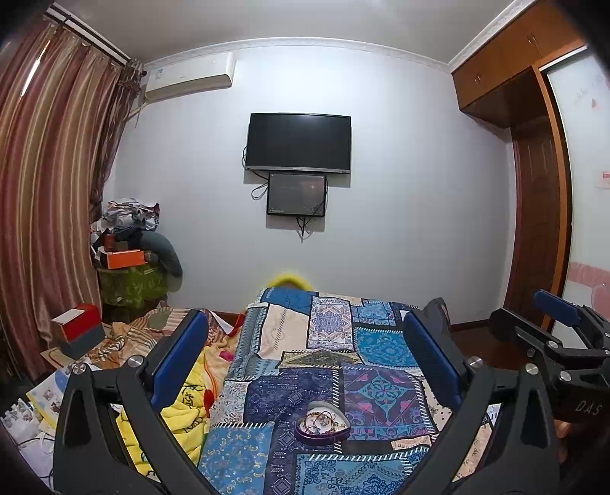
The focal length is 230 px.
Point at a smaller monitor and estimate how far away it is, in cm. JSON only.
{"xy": [297, 195], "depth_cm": 156.5}
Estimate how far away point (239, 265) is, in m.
1.693
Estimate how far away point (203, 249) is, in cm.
167.7
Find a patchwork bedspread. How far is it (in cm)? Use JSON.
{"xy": [328, 343], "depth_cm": 78.2}
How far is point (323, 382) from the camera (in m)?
0.474
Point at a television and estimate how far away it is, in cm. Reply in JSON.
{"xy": [297, 142], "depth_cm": 151.9}
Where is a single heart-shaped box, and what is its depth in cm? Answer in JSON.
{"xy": [322, 422], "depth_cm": 34.2}
